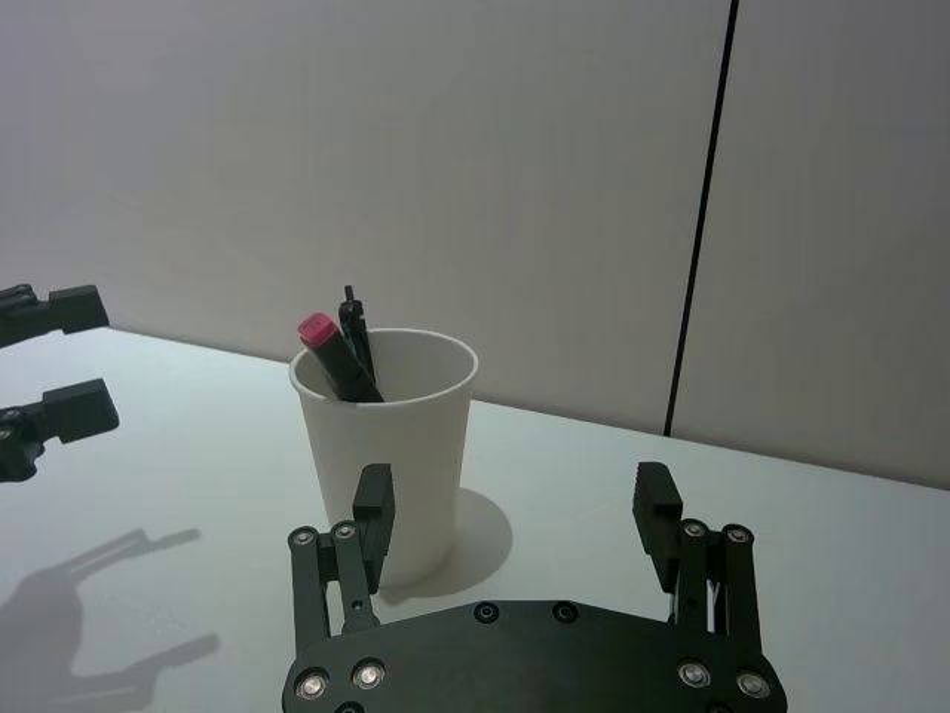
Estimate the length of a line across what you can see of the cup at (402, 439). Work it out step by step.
Real span ≈ 12.8 cm
Edge pixels: (373, 331), (437, 566)
Apparent span = √((437 - 373)² + (566 - 331)²) = 244 px
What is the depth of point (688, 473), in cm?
39.2
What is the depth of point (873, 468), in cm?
39.8
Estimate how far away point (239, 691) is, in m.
0.241
